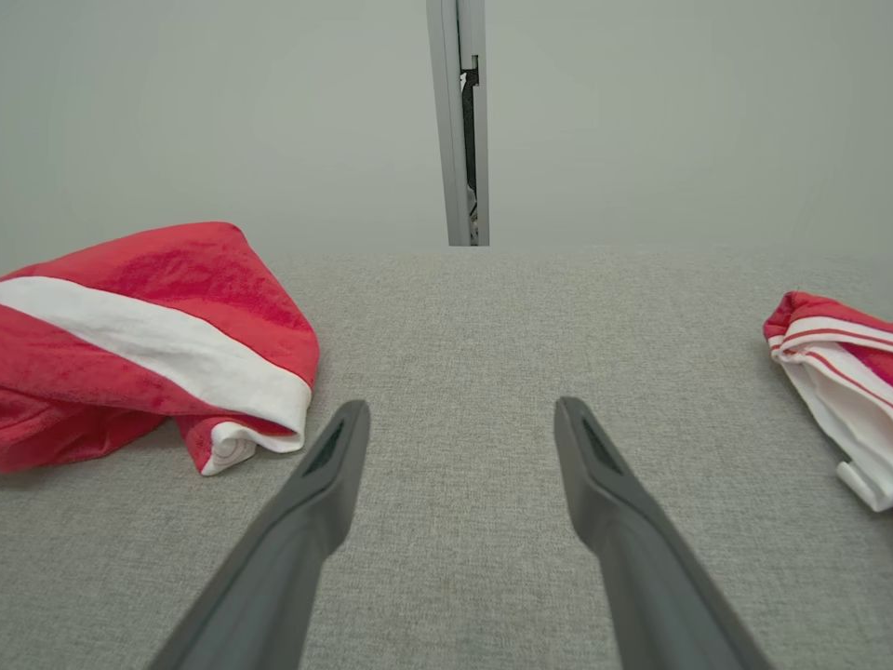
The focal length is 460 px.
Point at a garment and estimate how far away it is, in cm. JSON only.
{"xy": [35, 368], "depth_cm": 19.3}
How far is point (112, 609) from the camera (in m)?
0.170
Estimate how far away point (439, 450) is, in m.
0.215
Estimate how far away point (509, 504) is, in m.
0.191
